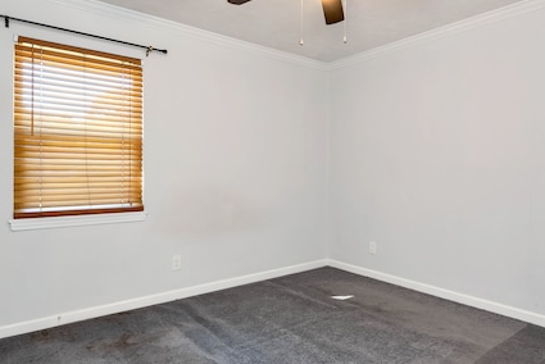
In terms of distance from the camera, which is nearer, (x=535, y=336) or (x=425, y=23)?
(x=535, y=336)

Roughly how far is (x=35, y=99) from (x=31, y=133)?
25cm

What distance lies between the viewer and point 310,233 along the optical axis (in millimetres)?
4683

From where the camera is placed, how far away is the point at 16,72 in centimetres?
288

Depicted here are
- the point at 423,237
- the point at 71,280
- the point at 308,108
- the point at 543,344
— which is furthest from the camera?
the point at 308,108

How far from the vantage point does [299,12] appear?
3205mm

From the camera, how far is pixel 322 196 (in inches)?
188

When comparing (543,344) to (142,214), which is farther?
(142,214)

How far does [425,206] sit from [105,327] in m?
2.90

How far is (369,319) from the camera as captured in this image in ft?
10.3

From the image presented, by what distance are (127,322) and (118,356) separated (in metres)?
0.57

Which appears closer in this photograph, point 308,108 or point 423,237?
point 423,237

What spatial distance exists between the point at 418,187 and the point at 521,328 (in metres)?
1.44

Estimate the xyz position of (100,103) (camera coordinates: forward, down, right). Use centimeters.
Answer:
(324, -63, -136)

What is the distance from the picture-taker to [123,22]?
10.9 ft

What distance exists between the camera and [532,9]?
2911 mm

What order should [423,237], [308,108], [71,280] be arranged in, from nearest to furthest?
[71,280] < [423,237] < [308,108]

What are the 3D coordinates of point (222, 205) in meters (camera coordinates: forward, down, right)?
(3.95, 0.23, -0.48)

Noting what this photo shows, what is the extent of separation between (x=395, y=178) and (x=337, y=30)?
157cm

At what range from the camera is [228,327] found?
9.93ft

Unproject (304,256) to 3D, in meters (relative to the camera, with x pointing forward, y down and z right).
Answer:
(4.62, 0.86, 0.38)

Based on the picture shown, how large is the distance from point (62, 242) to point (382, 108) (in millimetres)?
3167

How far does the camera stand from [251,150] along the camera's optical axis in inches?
164
